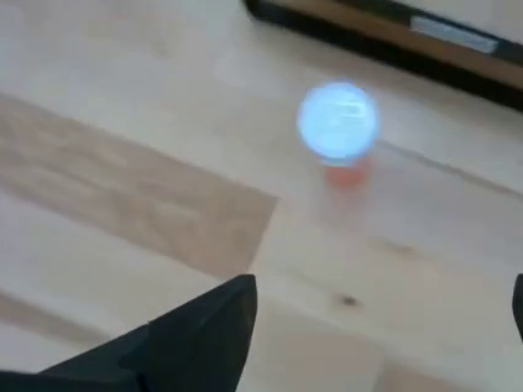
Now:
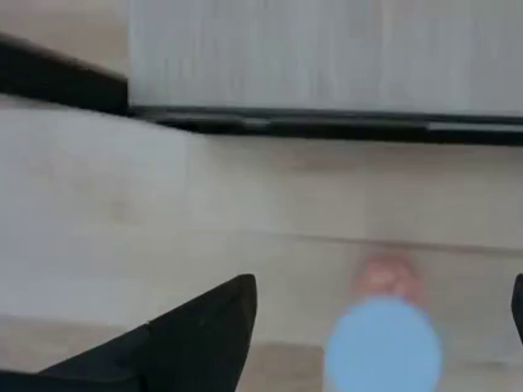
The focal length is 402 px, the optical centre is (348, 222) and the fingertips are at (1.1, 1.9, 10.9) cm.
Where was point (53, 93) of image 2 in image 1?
out of view
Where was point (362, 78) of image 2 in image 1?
out of view
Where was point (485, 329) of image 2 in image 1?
[409, 219]
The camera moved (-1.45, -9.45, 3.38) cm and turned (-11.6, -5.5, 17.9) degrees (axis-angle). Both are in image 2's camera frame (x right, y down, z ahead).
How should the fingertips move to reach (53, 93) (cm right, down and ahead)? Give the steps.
Match in image 1: out of view, so can't triangulate
Depth by eye ≈ 9.7 cm
Right of the camera ≈ -7.2 cm
Down from the camera ≈ -3.2 cm
From the fingertips = (right, down, depth) - fingertips = (-7.2, -3.2, 9.7) - (1.1, 1.9, 10.9) = (-8.3, -5.1, -1.2) cm
Would closing now pinch that exact spot? no
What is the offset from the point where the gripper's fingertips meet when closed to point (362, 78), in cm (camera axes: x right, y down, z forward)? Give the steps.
Match in image 1: out of view, so can't triangulate
Depth by eye ≈ 11.3 cm
Right of the camera = (x - centre x) × depth / focal length = (362 - 348) × 11.3 / 402 = 0.4 cm
Down from the camera = (y - centre y) × depth / focal length = (78 - 222) × 11.3 / 402 = -4.0 cm
From the fingertips = (right, down, depth) - fingertips = (0.4, -4.0, 11.3) - (1.1, 1.9, 10.9) = (-0.7, -5.9, 0.4) cm
Would closing now pinch that exact spot? no
